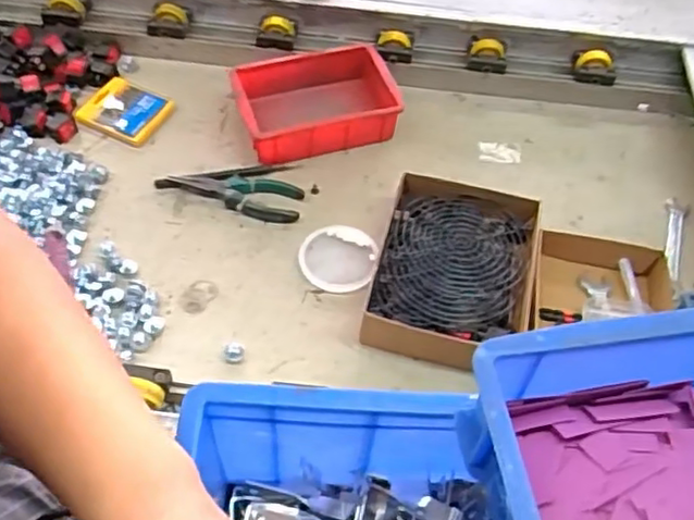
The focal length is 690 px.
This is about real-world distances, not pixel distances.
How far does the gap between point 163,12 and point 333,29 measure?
234 millimetres

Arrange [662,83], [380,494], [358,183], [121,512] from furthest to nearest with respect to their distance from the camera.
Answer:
[662,83], [358,183], [380,494], [121,512]

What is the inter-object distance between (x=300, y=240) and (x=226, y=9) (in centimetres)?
37.4

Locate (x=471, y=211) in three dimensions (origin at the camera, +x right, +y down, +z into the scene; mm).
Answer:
(143, -55, 790)

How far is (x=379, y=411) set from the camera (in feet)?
1.449

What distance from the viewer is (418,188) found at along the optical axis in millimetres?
806

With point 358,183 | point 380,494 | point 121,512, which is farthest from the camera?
point 358,183

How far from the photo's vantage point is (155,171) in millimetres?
848

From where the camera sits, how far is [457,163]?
0.878 metres

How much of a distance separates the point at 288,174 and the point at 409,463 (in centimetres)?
44.4

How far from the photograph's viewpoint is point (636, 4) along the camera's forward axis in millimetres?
995

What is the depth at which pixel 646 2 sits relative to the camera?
1.001 meters

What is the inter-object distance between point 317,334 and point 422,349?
113mm

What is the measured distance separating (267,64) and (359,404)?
0.590m

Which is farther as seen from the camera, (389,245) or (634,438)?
(389,245)

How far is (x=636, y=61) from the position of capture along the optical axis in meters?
0.955

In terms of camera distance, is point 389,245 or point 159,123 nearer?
point 389,245

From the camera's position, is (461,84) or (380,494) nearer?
(380,494)

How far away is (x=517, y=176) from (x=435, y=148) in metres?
0.111

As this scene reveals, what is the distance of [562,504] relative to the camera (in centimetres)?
37.4

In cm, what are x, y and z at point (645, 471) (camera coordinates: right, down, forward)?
(16.8, 11.9, 38.9)

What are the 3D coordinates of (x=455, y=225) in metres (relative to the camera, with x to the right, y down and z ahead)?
(0.122, -0.039, 0.776)

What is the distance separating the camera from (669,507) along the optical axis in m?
0.375
